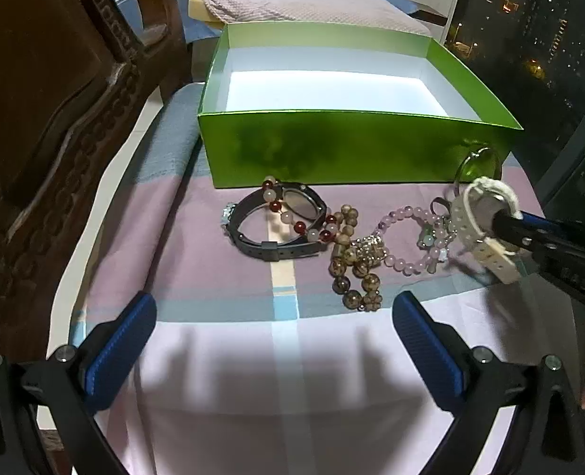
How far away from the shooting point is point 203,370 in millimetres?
152

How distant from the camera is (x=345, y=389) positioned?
0.15m

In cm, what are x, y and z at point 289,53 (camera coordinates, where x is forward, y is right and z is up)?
(30.7, -0.1, 22.6)

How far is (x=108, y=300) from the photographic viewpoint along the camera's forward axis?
135 millimetres

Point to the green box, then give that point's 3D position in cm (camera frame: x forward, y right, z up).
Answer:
(344, 151), at (20.0, 3.8, 6.1)

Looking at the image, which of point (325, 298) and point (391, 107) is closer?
point (325, 298)

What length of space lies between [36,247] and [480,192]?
0.894 feet

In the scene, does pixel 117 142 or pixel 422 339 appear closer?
pixel 422 339

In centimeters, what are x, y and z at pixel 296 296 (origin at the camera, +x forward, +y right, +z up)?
(18.3, 0.3, -3.8)

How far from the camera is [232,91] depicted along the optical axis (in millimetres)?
299

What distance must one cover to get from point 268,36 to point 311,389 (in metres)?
0.35

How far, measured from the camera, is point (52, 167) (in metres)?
0.10

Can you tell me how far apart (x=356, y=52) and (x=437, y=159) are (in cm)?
19.9

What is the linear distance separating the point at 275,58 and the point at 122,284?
311 millimetres

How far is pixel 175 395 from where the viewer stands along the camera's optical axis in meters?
0.14

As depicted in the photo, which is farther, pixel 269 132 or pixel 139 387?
pixel 269 132

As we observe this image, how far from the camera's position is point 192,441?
0.13m

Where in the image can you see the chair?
(13,99)

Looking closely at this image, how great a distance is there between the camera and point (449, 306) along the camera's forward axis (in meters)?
0.18
